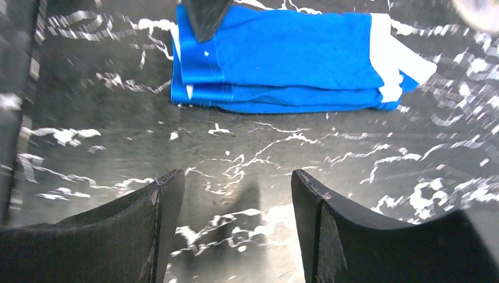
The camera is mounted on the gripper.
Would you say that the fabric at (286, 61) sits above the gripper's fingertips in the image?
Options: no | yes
yes
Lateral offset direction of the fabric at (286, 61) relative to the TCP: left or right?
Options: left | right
right
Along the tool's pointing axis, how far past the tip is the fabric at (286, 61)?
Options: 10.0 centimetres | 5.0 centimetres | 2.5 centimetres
10.0 centimetres
